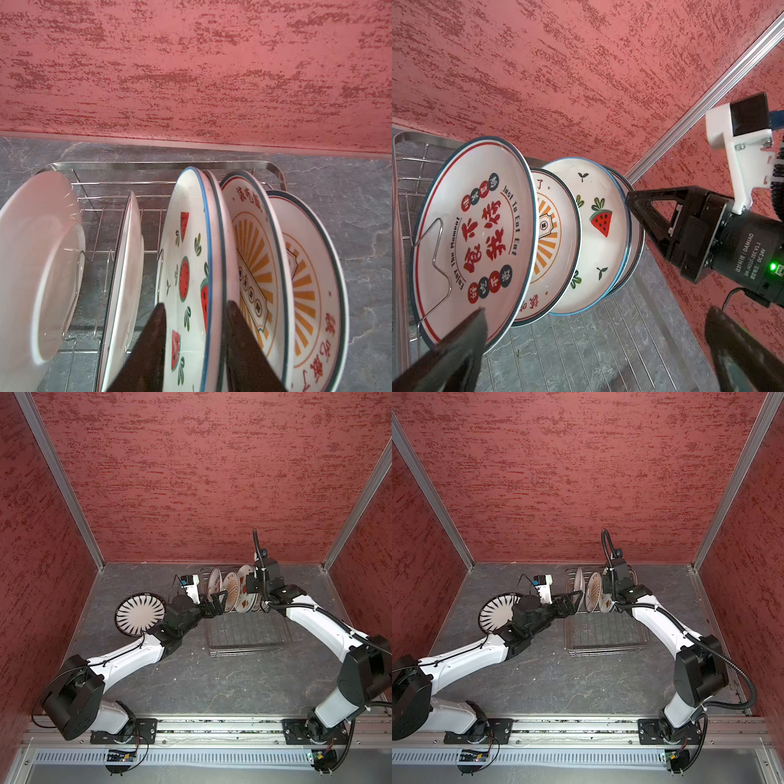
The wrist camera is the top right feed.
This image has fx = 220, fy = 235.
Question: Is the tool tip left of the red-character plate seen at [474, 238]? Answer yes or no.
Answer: No

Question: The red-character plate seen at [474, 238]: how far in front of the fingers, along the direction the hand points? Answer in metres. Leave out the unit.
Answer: 0.132

